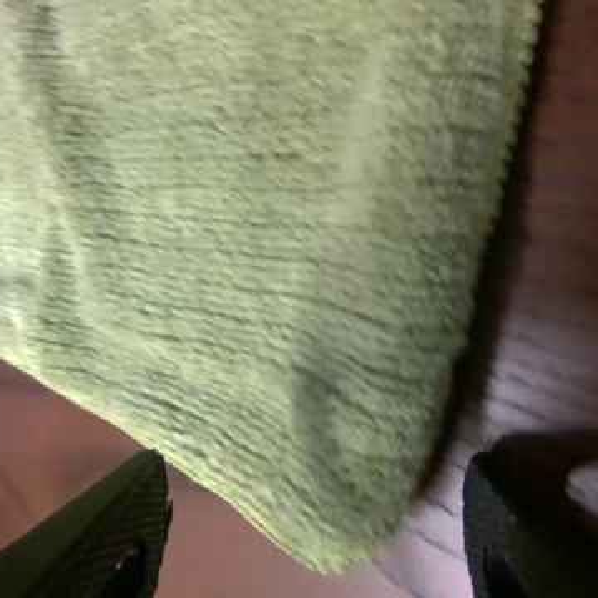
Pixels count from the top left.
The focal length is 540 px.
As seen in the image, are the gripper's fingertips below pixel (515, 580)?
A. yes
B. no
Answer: B. no
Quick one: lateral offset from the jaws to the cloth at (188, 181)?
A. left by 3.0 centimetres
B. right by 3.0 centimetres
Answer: A. left by 3.0 centimetres
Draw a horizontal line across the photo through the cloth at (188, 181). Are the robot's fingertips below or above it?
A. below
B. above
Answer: A. below
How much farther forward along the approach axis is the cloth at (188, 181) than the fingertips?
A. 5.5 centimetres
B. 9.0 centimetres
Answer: A. 5.5 centimetres
